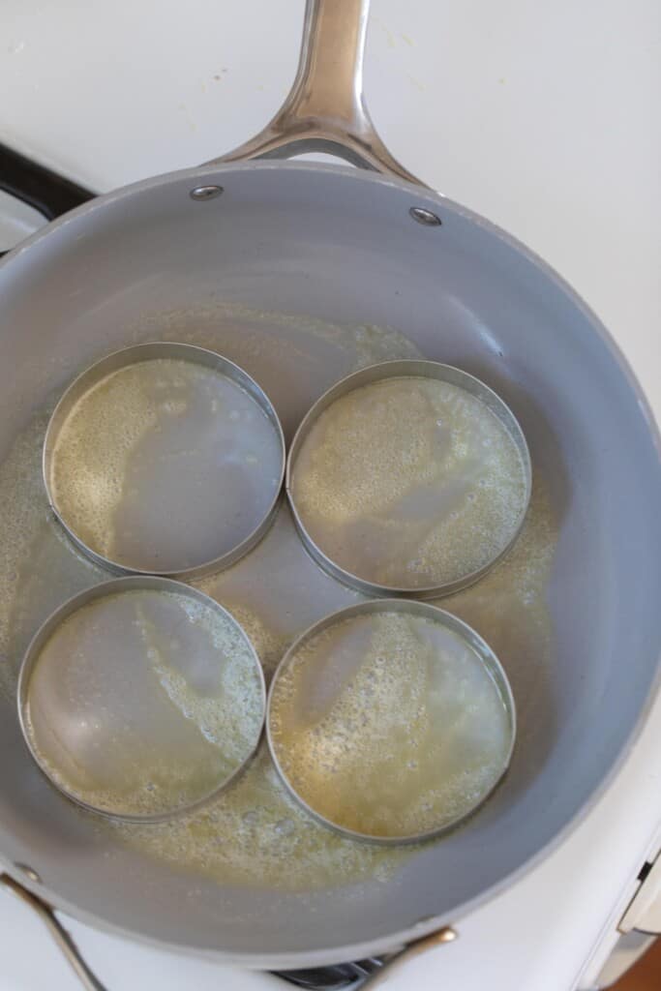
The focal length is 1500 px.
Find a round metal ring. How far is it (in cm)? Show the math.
Pixel: (347, 728)
Opposite edges: (266, 715), (514, 728)
Size in the image = √((514 − 266)² + (728 − 715)²) = 248 px
Real size ≈ 9.6 cm
Distance from the camera = focal length × real size ÷ size in the image = 1500 × 9.6 ÷ 248 = 58.1 cm
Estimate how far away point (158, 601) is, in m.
0.595
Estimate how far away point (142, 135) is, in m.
0.654
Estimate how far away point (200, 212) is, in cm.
62.5
